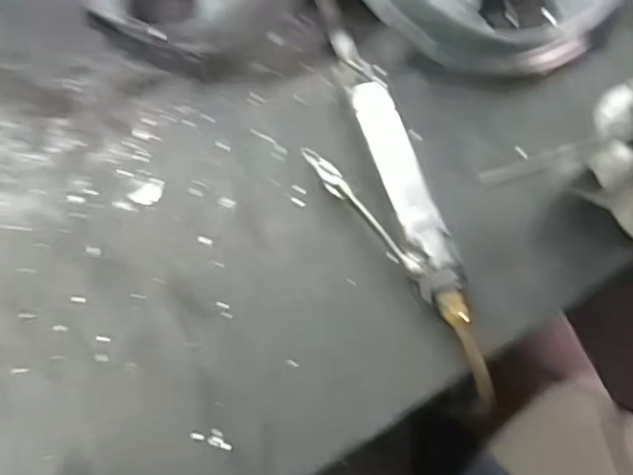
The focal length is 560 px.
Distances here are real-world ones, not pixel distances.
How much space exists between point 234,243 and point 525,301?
0.621 feet

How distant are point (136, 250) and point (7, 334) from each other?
0.086m

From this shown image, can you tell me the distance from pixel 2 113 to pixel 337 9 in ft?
0.764

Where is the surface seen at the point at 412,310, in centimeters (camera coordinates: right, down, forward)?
(5.9, 4.4, 34.1)

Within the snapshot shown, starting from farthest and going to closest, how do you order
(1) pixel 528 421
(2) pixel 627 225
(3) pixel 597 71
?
(1) pixel 528 421, (3) pixel 597 71, (2) pixel 627 225

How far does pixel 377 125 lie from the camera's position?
13.53 inches

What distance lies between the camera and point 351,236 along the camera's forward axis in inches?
14.03

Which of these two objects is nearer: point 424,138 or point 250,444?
point 250,444

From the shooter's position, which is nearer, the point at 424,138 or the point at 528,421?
the point at 424,138

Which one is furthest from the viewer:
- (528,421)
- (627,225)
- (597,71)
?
(528,421)

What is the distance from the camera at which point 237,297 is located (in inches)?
13.90

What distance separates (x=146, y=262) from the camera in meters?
0.360

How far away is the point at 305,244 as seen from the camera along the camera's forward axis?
1.177ft

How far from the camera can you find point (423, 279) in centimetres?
32.5

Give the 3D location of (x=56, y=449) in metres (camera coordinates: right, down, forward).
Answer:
(-0.146, 0.120, 0.340)

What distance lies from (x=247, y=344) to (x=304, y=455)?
0.071 meters

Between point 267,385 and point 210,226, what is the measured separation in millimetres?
104

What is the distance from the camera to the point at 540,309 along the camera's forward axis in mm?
352

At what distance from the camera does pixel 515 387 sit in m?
0.422

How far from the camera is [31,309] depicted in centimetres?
35.6

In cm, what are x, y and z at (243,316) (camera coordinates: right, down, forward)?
(-4.3, 4.8, 35.1)

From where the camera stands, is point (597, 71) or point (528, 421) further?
point (528, 421)

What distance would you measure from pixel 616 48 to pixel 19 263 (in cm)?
41.7
